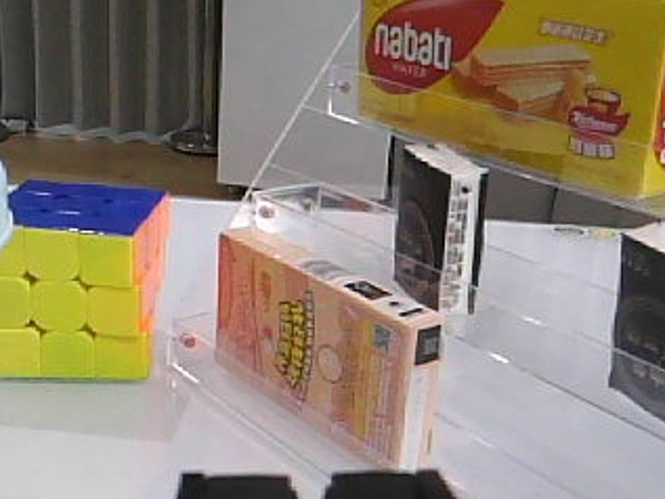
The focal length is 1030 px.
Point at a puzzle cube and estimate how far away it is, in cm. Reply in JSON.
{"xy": [68, 296], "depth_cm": 56.4}
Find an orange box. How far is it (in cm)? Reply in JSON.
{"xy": [565, 76], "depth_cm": 48.5}
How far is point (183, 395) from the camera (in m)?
0.580
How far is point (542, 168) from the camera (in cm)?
50.8
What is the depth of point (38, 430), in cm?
53.4
